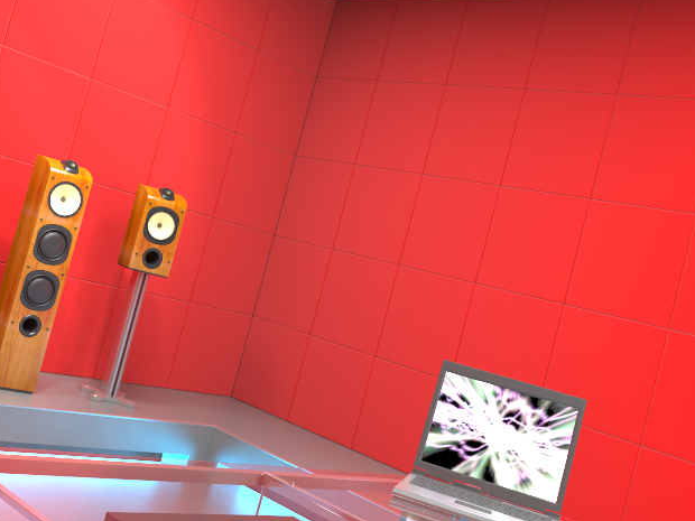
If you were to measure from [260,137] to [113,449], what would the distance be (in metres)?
2.04

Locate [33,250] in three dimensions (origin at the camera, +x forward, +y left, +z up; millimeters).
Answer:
(4276, 1376, 43)

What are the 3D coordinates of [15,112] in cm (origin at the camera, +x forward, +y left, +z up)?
(463, 159, 71)

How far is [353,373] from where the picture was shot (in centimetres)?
537

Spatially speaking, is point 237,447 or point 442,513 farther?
point 237,447

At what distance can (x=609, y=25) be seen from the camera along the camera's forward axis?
15.6ft

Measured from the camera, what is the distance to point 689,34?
4.47 meters

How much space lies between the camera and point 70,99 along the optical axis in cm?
483

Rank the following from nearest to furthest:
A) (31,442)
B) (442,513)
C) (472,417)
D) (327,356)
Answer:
1. (442,513)
2. (472,417)
3. (31,442)
4. (327,356)

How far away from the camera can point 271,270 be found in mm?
5939

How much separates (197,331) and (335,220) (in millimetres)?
1015

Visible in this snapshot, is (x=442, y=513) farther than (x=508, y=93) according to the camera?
No

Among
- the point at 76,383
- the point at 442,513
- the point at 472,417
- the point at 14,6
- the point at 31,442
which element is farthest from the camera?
the point at 76,383

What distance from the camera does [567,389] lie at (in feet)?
14.9

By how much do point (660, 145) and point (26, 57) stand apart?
9.68 feet

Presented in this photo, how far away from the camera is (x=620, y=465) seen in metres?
4.32

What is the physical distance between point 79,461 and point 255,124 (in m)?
4.22

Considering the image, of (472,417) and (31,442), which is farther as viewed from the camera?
(31,442)

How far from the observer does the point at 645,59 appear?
4589 millimetres

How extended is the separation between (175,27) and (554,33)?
1958 mm

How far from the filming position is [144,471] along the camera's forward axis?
1710 mm

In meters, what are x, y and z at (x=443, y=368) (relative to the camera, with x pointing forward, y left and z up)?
(2.40, -0.23, -0.25)

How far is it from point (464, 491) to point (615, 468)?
2.26m
